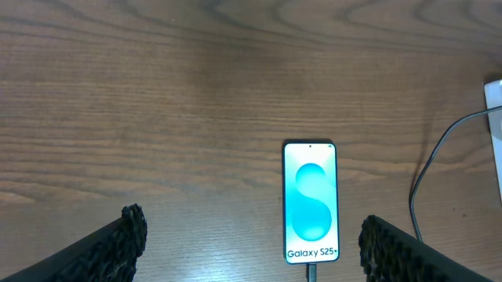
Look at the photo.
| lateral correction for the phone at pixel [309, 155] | Right |
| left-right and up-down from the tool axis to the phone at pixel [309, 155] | 0.076 meters right, 0.095 meters down |
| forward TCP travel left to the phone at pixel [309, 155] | 0.229 meters |
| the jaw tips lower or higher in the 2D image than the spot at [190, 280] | Higher |
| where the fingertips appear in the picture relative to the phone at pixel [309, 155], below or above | Below |
